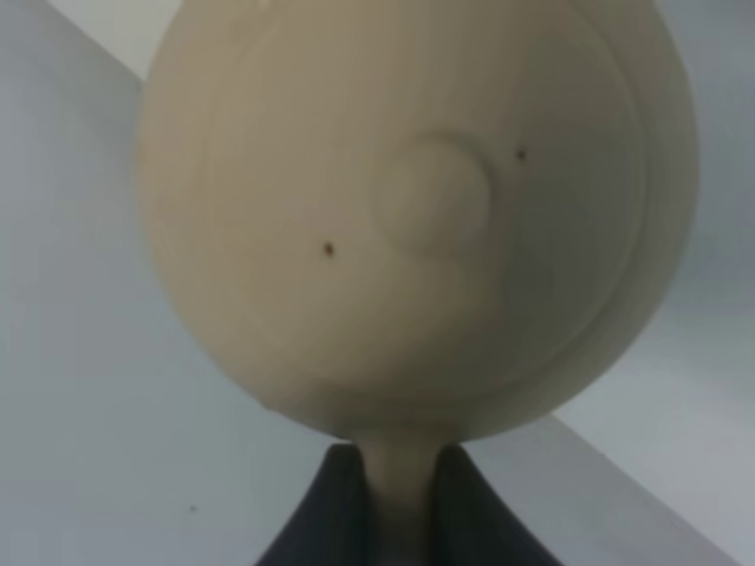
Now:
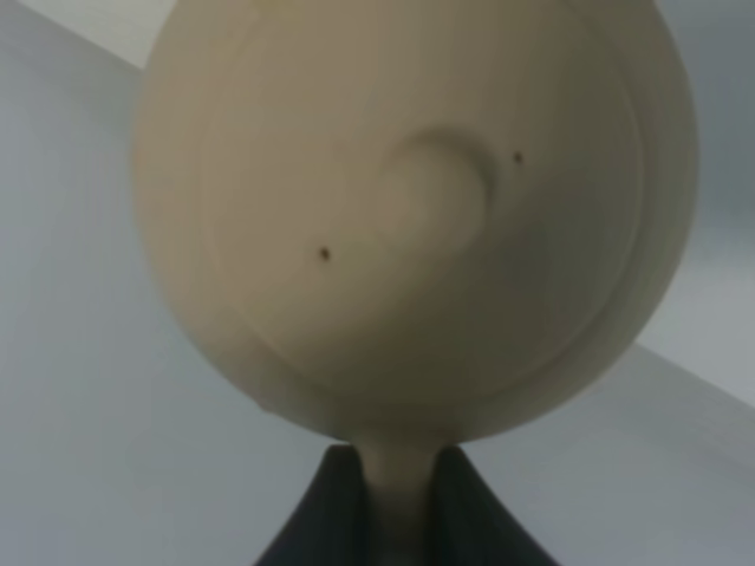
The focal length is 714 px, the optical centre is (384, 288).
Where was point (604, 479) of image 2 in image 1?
hidden
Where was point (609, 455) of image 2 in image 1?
hidden
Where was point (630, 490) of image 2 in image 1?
hidden
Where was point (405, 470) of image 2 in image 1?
moved
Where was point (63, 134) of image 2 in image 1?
out of view
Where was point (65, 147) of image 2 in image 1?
out of view
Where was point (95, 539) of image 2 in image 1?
out of view
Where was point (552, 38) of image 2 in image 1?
out of view
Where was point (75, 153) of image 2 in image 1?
out of view
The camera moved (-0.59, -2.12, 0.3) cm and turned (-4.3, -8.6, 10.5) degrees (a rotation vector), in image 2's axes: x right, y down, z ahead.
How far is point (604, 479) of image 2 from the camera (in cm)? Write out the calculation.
Match in image 1: hidden, so can't triangulate
Depth by eye ≈ 28.3 cm
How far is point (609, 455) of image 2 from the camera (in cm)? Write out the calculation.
Match in image 1: hidden, so can't triangulate
Depth by eye ≈ 28.2 cm
